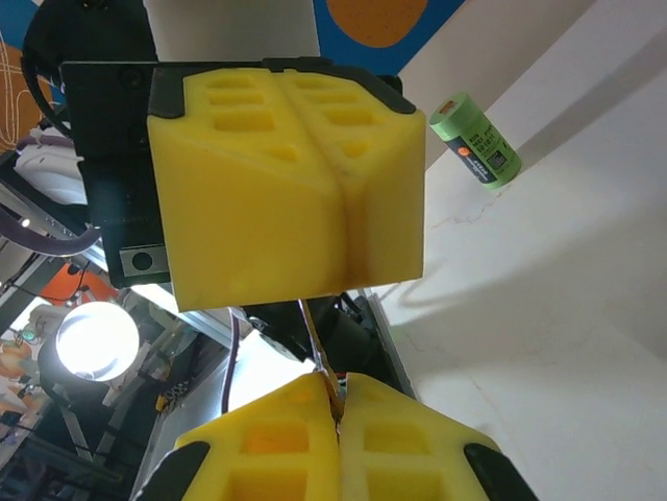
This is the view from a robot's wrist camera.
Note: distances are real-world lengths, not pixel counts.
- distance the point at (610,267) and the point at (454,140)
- 21.1 cm
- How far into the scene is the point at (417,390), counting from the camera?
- 37.1 cm
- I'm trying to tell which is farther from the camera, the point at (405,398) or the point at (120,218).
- the point at (120,218)
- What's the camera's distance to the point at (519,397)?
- 29.3 cm
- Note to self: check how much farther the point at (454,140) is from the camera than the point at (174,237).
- 37.9 cm
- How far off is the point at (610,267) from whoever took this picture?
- 30.4 cm
